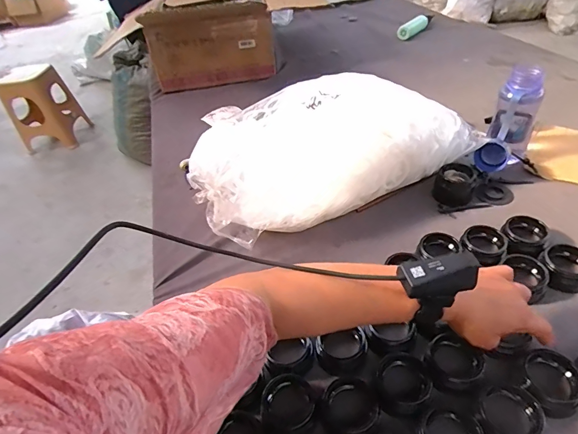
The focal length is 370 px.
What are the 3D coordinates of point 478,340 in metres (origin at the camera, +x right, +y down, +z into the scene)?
(0.201, 0.131, 0.392)

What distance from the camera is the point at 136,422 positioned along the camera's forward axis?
214mm

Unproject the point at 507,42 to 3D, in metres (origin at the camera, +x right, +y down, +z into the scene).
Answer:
(0.736, -0.589, 1.245)

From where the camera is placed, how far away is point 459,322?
38.5 cm

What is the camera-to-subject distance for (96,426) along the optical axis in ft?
0.624

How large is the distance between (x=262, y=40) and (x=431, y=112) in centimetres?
74.9

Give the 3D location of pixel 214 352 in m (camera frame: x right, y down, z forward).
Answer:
(-0.057, 0.103, 0.280)

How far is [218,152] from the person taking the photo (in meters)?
0.683

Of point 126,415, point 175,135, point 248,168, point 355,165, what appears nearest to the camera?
point 126,415

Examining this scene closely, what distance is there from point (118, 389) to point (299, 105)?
543mm

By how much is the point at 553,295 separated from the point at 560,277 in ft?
0.088

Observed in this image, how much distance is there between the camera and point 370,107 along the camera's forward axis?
24.95 inches

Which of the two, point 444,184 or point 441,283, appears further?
point 444,184

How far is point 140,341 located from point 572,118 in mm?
1004

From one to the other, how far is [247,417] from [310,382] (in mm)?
88

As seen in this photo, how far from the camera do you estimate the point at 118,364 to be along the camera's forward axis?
0.223 meters

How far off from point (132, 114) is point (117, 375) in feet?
7.442

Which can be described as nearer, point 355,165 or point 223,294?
point 223,294

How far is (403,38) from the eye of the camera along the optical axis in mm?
1340

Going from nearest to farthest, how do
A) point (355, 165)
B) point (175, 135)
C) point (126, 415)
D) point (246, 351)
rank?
1. point (126, 415)
2. point (246, 351)
3. point (355, 165)
4. point (175, 135)

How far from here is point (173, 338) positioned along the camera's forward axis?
27.1 centimetres

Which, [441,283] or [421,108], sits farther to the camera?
[421,108]

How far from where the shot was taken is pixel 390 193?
68.4 centimetres
